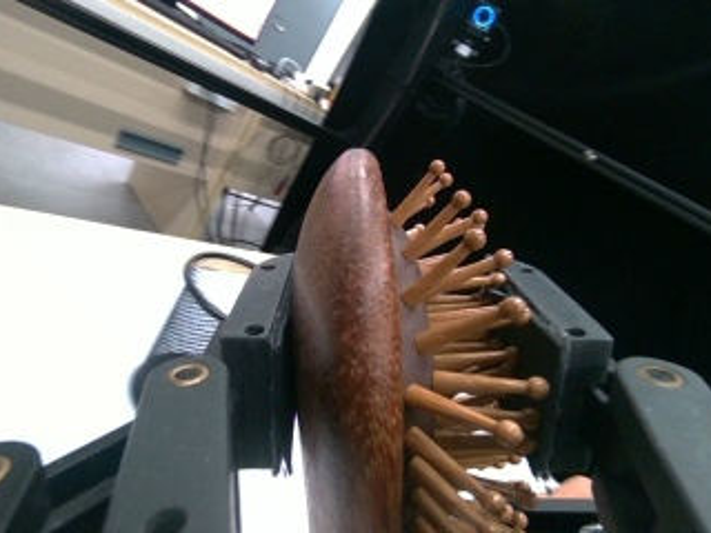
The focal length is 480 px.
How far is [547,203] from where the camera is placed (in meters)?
1.30

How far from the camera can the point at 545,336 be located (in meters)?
0.08

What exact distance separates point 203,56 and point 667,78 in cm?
120.4

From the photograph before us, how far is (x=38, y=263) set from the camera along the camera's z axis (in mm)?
382

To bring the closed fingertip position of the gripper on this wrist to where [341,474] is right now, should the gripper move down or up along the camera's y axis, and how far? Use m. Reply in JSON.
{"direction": "down", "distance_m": 0.023}

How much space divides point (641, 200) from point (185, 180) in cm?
144.3

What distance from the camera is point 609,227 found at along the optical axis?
118.9 cm

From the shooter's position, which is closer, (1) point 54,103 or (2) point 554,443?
(2) point 554,443

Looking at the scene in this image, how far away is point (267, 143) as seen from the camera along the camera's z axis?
1.72 m

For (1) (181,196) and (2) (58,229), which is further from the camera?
(1) (181,196)

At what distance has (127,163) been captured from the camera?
7.347ft

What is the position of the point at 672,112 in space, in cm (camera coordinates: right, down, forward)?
(72.3, -35.4, 111.3)

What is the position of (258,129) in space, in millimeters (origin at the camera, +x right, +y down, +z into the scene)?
(-336, -474, 1662)

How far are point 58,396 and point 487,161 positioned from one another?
1.34 meters

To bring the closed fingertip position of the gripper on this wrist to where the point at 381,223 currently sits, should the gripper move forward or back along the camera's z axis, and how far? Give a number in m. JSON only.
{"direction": "back", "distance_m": 0.029}

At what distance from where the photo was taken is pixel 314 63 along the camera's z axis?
4883 mm

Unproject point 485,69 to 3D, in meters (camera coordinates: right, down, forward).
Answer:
(0.387, -0.588, 1.444)

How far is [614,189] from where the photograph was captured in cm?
118.3

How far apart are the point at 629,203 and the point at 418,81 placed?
0.69 metres

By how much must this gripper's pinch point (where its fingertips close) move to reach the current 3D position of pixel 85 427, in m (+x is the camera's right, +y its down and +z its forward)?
(-0.165, 0.087, 0.163)

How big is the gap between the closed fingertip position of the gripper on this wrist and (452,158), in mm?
1484

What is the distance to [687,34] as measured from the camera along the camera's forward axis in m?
1.10

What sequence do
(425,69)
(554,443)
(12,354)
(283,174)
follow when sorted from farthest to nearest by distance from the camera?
(283,174) → (425,69) → (12,354) → (554,443)

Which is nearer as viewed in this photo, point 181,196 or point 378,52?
point 378,52

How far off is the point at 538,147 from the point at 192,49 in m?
1.00

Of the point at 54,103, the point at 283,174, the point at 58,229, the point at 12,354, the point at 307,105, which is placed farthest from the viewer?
the point at 283,174

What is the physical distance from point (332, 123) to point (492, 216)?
0.57 m
